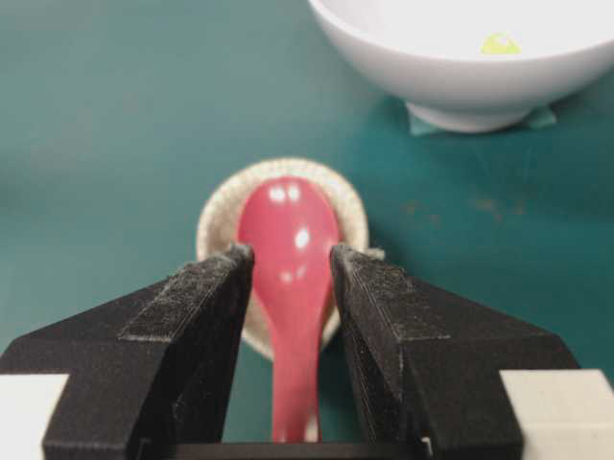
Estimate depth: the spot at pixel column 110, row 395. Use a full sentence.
The spot at pixel column 110, row 395 lies at roughly 82 mm from the camera.
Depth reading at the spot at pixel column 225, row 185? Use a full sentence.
The z-distance from the camera to the spot at pixel column 225, row 185 is 244 mm.
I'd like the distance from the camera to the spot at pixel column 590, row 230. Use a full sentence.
Seen from the camera, the spot at pixel column 590, row 230 lies at a depth of 248 mm.
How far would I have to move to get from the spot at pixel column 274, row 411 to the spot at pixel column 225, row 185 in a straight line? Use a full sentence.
The Euclidean distance from the spot at pixel column 274, row 411 to the spot at pixel column 225, row 185 measures 97 mm.
